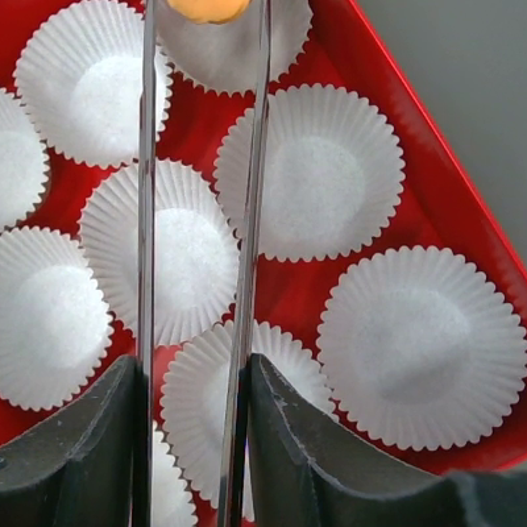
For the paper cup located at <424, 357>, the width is 7 centimetres.
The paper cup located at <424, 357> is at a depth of 21 centimetres.
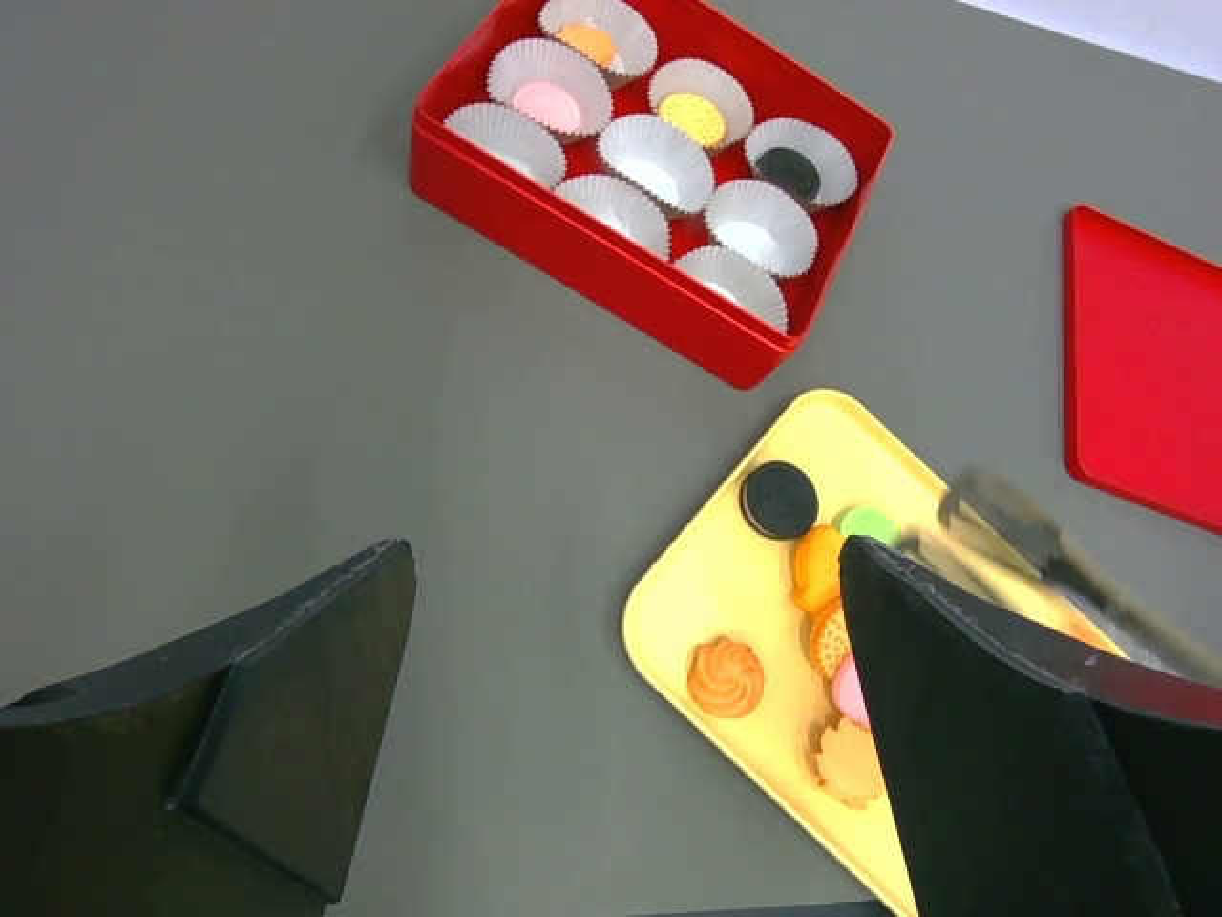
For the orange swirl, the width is 4 centimetres.
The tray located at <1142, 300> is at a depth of 60 centimetres.
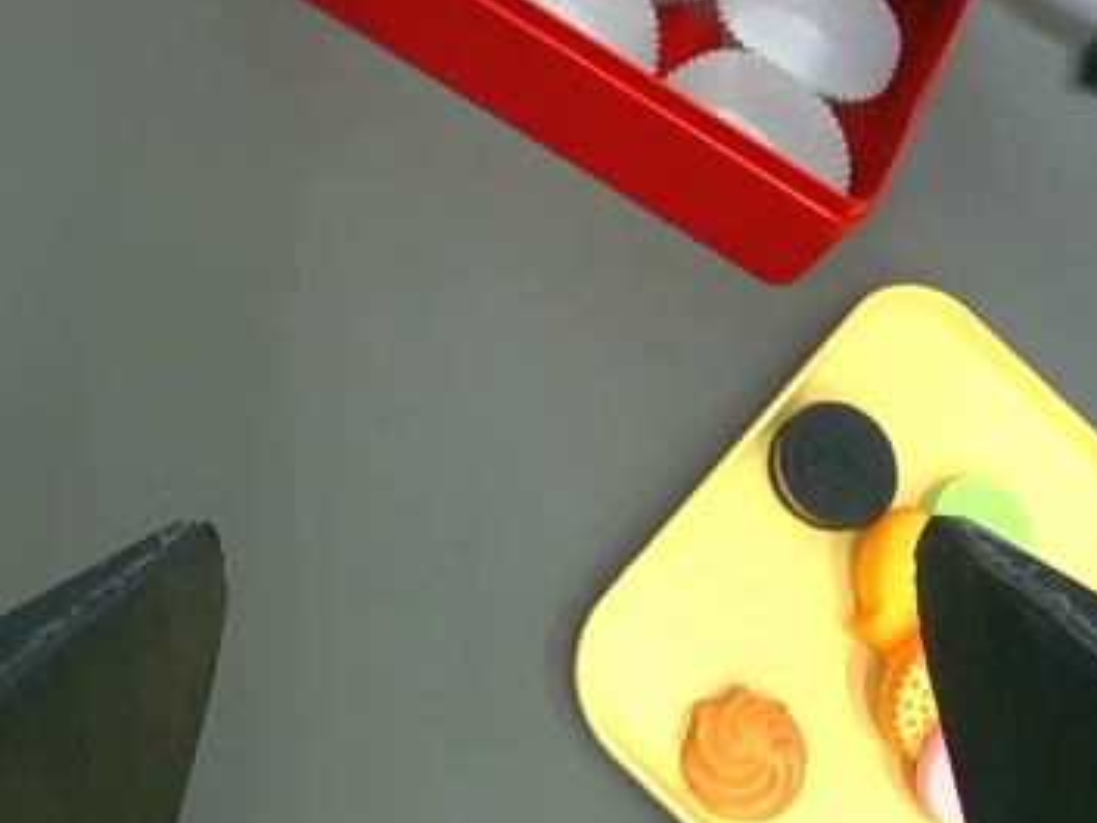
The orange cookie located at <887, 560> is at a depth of 41 centimetres.
